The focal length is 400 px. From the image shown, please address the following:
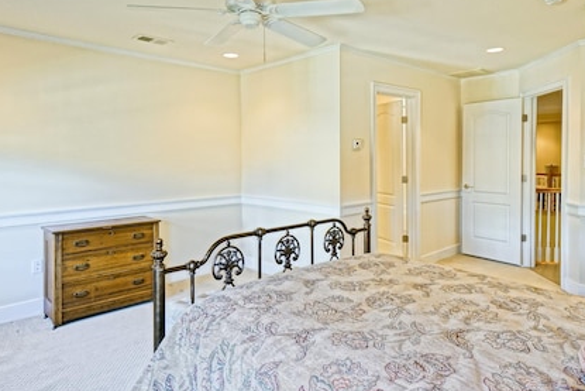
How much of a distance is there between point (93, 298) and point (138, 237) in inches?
23.9

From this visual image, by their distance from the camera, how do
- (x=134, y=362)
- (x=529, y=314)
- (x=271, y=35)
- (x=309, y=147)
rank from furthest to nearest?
(x=309, y=147) > (x=271, y=35) > (x=134, y=362) > (x=529, y=314)

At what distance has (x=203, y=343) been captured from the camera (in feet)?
5.14

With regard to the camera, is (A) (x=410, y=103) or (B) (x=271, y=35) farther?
(A) (x=410, y=103)

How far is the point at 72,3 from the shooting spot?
2.73 meters

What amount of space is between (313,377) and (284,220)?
324 cm

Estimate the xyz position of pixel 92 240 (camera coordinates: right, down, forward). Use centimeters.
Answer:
(-170, 37, 348)

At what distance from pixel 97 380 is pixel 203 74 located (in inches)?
126

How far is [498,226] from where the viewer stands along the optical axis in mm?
4896

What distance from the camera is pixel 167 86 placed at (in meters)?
4.26

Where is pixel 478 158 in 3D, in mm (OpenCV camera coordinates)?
(2413, -483, 5000)

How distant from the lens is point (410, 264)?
2.36 m

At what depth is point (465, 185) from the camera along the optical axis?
5.18m

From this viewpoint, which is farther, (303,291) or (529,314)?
(303,291)

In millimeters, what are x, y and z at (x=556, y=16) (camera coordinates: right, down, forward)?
(1999, -1357, 2827)

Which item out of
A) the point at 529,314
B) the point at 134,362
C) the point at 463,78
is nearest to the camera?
the point at 529,314

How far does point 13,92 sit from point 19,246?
130 cm

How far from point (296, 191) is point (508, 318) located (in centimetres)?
283

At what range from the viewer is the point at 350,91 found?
150 inches

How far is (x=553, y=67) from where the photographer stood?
3.95m

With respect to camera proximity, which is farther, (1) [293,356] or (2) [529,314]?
(2) [529,314]

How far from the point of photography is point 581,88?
11.6 feet

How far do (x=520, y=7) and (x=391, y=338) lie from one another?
2.57 meters
